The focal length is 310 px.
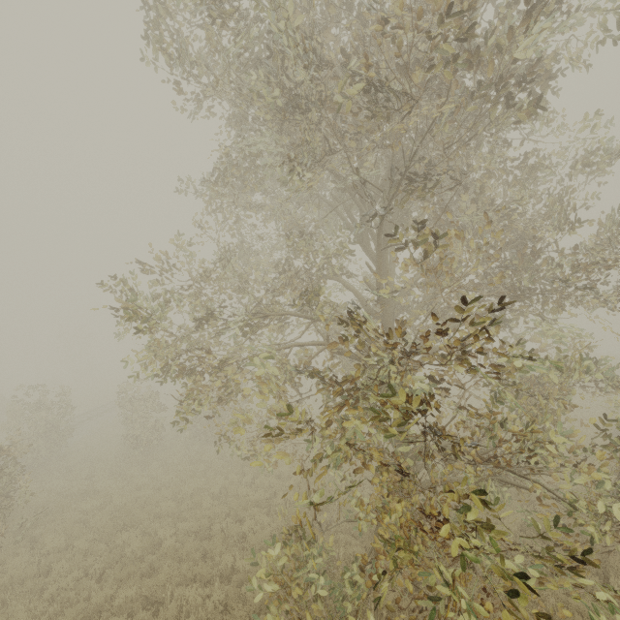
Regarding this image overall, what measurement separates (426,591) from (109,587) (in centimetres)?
809

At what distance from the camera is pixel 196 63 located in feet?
18.3

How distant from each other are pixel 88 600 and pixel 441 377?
10735 mm

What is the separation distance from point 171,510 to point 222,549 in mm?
3194

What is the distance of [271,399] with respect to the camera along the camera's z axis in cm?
2619

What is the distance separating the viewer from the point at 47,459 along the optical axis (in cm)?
1745

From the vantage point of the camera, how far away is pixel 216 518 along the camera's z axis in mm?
10508

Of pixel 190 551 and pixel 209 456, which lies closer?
pixel 190 551

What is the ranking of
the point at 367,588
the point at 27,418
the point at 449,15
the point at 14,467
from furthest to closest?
the point at 27,418
the point at 14,467
the point at 367,588
the point at 449,15

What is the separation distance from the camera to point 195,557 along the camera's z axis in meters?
8.87

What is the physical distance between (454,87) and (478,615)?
20.4ft

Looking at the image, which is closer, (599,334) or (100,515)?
(100,515)

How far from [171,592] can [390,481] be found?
26.6 feet

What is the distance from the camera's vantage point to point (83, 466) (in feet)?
52.1

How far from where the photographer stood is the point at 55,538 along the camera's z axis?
10.1m

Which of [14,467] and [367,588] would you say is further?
[14,467]

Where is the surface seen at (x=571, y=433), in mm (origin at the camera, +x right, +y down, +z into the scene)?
(3678, 1740, 4367)

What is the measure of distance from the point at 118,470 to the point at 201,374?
42.2 feet

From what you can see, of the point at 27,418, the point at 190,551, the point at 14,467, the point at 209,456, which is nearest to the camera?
the point at 190,551

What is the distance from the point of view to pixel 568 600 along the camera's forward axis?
6.36 m

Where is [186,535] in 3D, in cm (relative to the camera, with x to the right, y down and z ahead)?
(-400, 729, 1003)

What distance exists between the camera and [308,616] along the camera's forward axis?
4109 mm

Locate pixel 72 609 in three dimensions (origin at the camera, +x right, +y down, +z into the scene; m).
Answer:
(-5.63, 7.10, 7.34)
